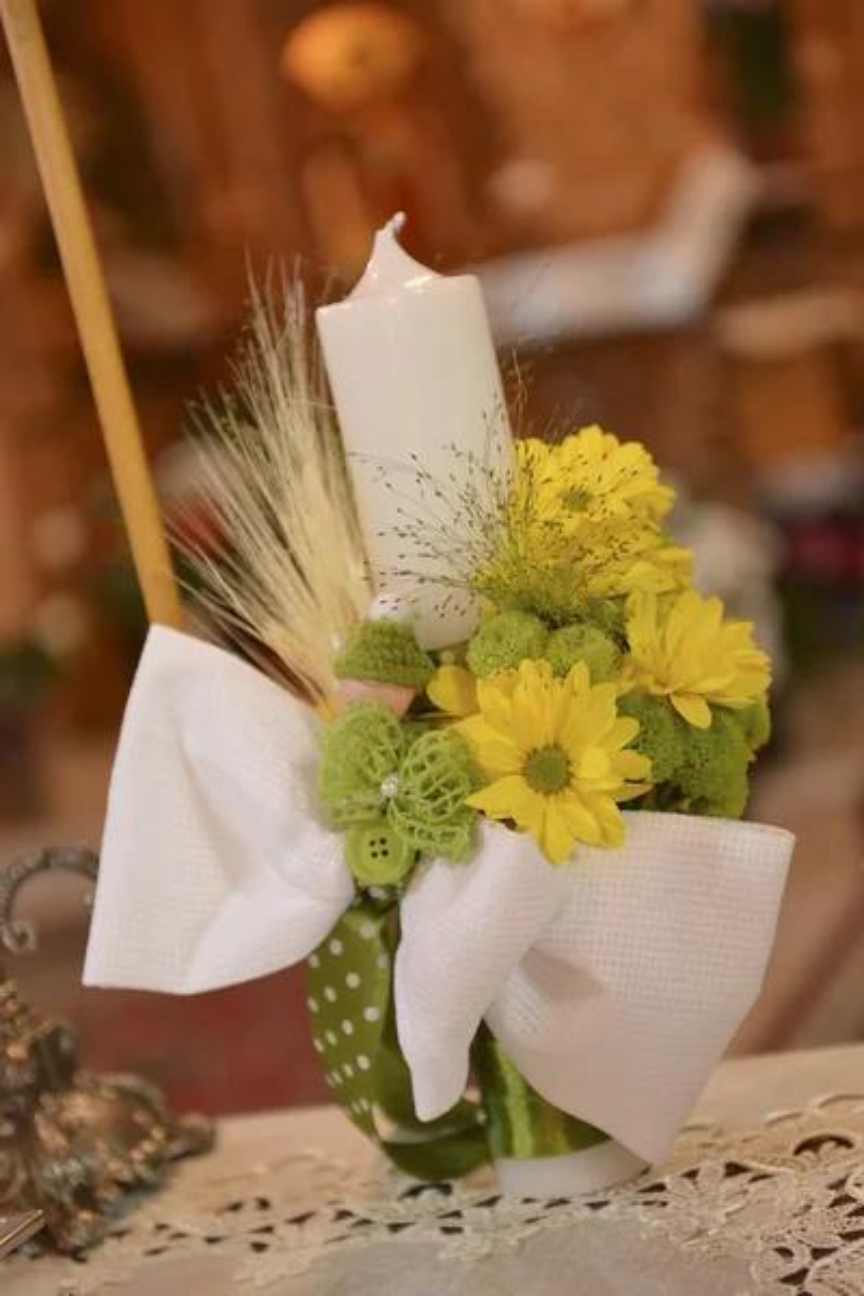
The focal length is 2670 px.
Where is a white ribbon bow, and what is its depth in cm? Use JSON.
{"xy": [467, 932], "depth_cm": 83.1}
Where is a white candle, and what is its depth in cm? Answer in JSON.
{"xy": [413, 411], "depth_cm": 87.6}
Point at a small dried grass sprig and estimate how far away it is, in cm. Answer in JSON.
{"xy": [281, 502], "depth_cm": 92.0}
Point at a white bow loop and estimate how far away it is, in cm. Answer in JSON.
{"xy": [210, 830], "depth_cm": 90.0}
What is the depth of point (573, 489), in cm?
87.3
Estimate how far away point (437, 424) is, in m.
0.878
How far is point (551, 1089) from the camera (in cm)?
88.4
